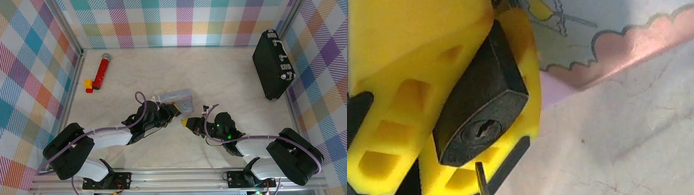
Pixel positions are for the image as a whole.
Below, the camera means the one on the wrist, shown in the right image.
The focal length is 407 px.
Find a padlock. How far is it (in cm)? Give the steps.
Position in the image: (482, 111)
Endpoints: (456, 85), (514, 120)
Size in pixels = sqrt((514 - 456)**2 + (120 - 85)**2) = 68 px
True size ~ 1.8 cm
Depth = focal length * true size / size in pixels = 407 * 1.8 / 68 = 10.8 cm
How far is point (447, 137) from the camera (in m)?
0.106
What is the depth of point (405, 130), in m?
0.107
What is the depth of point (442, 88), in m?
0.103
